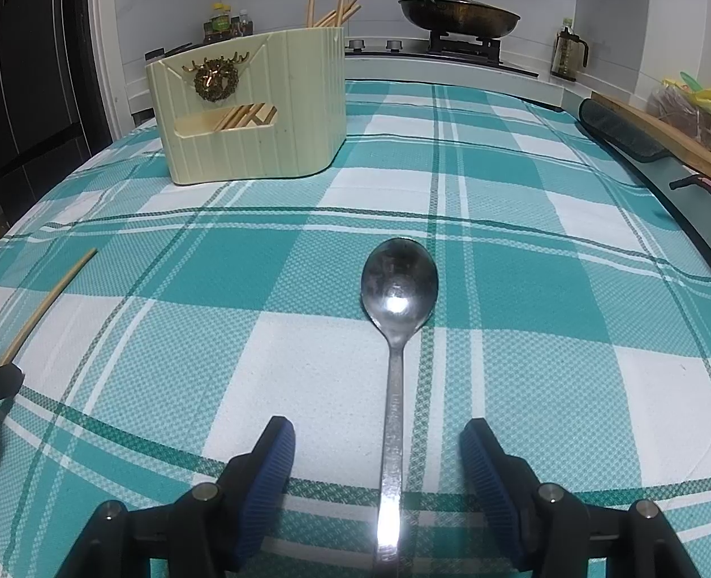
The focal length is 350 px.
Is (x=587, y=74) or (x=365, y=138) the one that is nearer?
(x=365, y=138)

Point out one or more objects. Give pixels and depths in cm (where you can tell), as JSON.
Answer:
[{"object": "metal spoon", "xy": [396, 348], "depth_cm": 14.4}, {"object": "lidded pan", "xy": [459, 11]}, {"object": "glass jar", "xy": [569, 56]}, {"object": "plaid cloth", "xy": [552, 279], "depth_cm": 17.6}, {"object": "chopstick", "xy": [48, 302]}, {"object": "wooden board", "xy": [676, 136]}]

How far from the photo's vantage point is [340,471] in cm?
10.7

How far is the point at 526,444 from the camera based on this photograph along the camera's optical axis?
0.357 ft

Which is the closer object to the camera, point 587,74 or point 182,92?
point 182,92

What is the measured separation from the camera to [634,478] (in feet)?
0.293

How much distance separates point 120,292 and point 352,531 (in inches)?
7.40

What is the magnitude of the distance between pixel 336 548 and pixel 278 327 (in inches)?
3.89

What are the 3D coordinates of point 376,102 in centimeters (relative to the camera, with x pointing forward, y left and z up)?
(47.9, -2.8, 28.7)

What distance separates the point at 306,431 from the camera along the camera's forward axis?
119 mm

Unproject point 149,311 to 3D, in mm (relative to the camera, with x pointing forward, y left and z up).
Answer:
(167, 113, -9)

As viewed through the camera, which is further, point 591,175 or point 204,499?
point 591,175

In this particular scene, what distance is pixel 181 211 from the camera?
0.816 ft

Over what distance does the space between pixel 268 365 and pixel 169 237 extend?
0.472 feet

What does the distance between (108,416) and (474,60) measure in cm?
89.2

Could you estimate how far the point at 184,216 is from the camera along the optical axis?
0.792 feet

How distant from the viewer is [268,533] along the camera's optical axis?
0.090 metres

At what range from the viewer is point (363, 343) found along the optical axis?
148 mm
